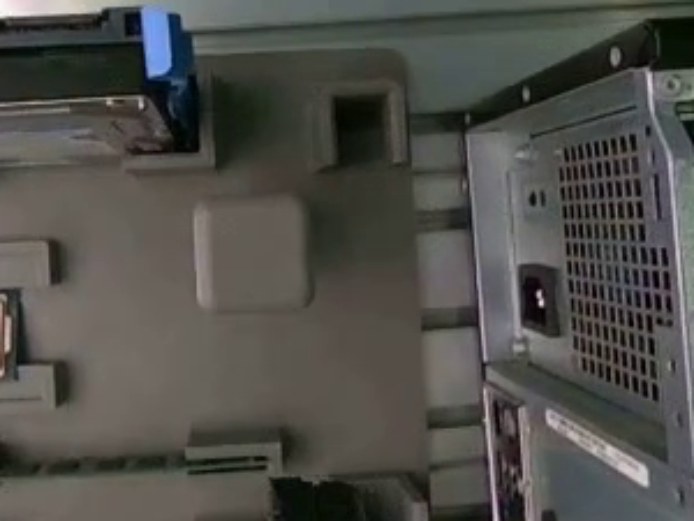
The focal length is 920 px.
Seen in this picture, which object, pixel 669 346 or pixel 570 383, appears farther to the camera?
pixel 570 383

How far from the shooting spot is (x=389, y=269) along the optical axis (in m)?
0.371

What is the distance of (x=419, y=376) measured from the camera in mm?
375

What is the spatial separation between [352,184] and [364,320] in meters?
0.054

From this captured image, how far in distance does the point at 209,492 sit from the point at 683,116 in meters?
0.235

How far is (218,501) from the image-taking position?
0.365 meters

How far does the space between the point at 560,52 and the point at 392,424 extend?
6.57 inches

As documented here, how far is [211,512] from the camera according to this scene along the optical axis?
0.365 metres

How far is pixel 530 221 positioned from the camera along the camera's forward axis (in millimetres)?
348

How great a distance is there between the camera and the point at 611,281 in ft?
0.931

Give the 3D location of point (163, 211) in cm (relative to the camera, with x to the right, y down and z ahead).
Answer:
(-7.3, -1.9, 35.7)

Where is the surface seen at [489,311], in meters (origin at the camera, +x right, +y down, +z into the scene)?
(0.055, 0.019, 0.373)

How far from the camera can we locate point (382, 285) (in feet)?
1.218

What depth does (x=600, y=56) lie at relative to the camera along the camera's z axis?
0.234 meters

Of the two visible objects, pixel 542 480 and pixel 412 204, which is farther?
pixel 412 204

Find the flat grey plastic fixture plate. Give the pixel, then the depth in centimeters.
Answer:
[142,371], 35.9 centimeters

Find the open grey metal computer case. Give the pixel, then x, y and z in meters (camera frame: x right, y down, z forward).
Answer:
(602,276), at (0.078, 0.004, 0.291)

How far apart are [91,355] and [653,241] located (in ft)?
0.731

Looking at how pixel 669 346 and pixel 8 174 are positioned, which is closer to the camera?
pixel 669 346
